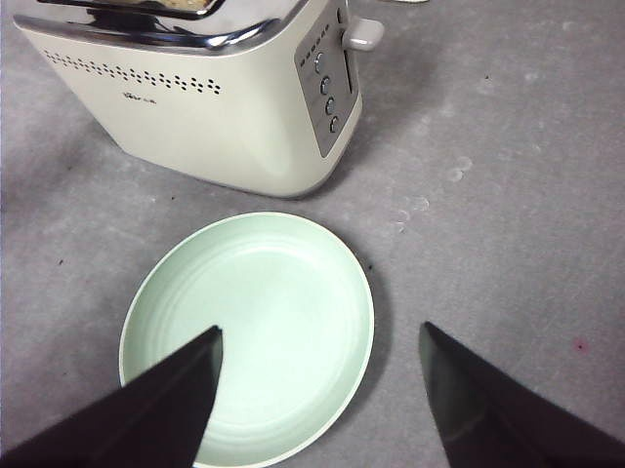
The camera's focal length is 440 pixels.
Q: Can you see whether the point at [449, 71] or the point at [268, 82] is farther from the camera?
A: point at [449, 71]
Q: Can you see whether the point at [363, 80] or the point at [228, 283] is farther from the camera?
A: point at [363, 80]
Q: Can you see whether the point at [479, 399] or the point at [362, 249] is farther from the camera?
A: point at [362, 249]
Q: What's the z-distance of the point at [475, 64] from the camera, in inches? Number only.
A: 18.5
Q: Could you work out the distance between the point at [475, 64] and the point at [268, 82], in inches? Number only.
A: 10.9
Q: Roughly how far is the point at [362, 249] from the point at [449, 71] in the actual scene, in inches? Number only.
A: 9.1
